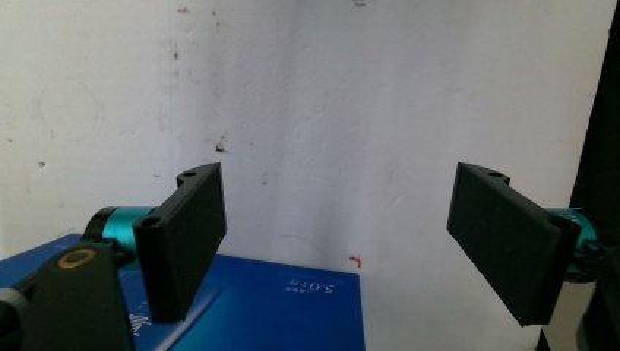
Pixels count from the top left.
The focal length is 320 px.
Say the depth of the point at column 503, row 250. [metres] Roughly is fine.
0.08
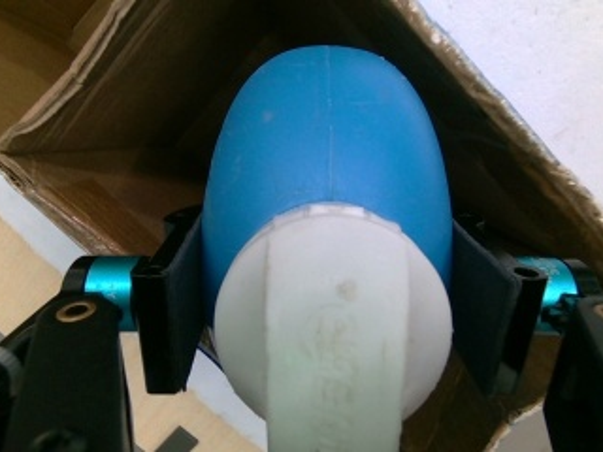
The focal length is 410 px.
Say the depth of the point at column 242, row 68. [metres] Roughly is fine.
0.25
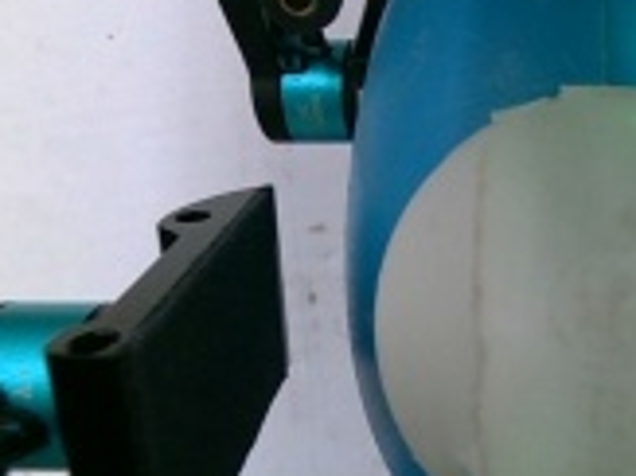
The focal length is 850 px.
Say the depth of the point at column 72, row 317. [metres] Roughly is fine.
0.09
